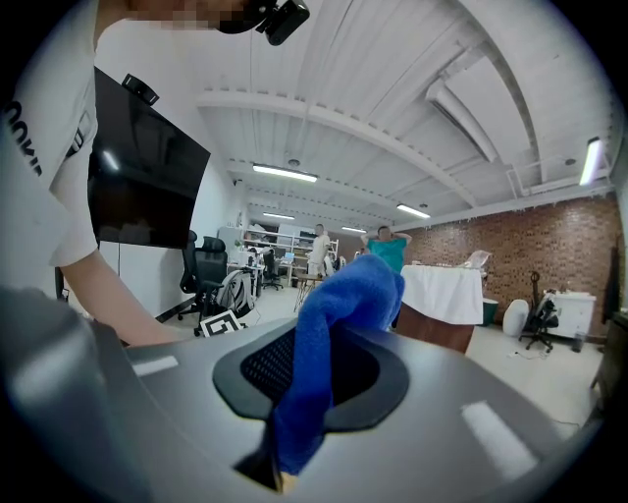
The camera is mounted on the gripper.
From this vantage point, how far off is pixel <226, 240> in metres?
Looks like 2.90 meters.
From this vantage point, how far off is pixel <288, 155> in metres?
Looks like 2.59 meters.
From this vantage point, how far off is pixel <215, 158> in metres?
Looks like 2.23 meters.
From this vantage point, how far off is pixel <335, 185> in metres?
Looks like 3.48 meters.
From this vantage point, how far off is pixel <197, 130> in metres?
Looks like 1.44 meters.
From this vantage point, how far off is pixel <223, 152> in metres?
Looks like 2.45 meters.
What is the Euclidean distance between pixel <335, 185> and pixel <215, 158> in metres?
I'd say 2.68 meters.
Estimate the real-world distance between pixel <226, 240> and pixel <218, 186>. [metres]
I get 1.15 meters.
